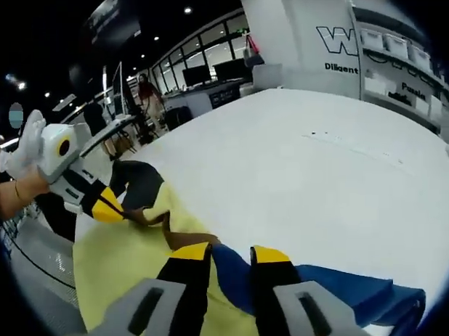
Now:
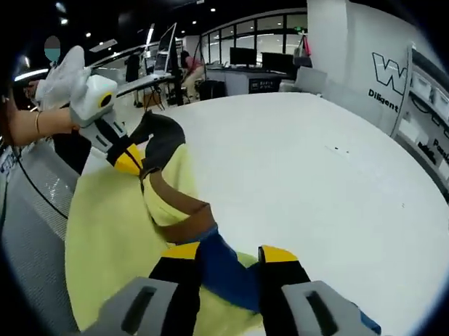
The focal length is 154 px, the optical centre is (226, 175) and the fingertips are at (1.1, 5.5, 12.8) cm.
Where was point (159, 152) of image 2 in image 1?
[141, 199]
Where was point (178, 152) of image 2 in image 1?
[161, 193]
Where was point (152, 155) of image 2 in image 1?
[135, 204]
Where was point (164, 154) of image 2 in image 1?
[148, 199]
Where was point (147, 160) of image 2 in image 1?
[132, 211]
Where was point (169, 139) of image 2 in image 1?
[148, 183]
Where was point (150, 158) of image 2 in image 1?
[133, 208]
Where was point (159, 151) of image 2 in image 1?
[141, 198]
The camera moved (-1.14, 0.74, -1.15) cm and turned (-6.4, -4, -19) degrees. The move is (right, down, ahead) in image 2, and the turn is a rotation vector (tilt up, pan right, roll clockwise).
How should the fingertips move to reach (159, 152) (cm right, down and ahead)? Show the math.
Same point in image 1: (141, 199)
Lens distortion: too large to triangulate
Depth by eye ≈ 26.4 cm
Right of the camera ≈ -12.5 cm
Down from the camera ≈ -4.3 cm
From the fingertips = (right, down, depth) - fingertips = (-12.5, -4.3, 26.4) - (1.1, 5.5, 12.8) = (-13.6, -9.8, 13.6) cm
Would the fingertips close on that exact spot? no
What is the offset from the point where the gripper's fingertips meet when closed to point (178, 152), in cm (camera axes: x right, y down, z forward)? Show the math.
Same point in image 1: (161, 193)
Lens distortion: small
With the camera's turn undone = (161, 193) rotated by (6.4, 4, 19) degrees = (174, 156)
Shift in x = 174 - 178 = -4 px, too small to triangulate
Depth by eye ≈ 26.1 cm
Right of the camera ≈ -8.6 cm
Down from the camera ≈ -4.2 cm
From the fingertips = (right, down, depth) - fingertips = (-8.6, -4.2, 26.1) - (1.1, 5.5, 12.8) = (-9.7, -9.7, 13.3) cm
Would the fingertips close on that exact spot? no
